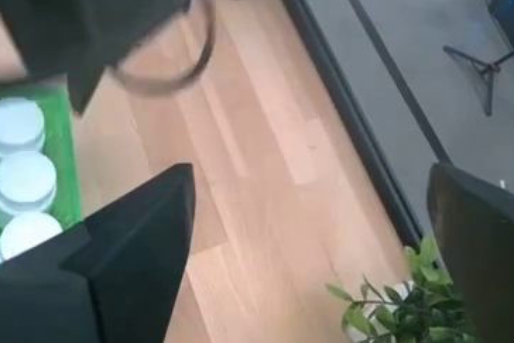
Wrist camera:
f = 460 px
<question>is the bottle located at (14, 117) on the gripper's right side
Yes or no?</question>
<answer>No</answer>
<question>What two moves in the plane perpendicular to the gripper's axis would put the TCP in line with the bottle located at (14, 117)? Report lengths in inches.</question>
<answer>left by 7.1, then down by 2.2</answer>
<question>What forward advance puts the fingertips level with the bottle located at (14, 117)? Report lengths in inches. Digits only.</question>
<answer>7.7</answer>
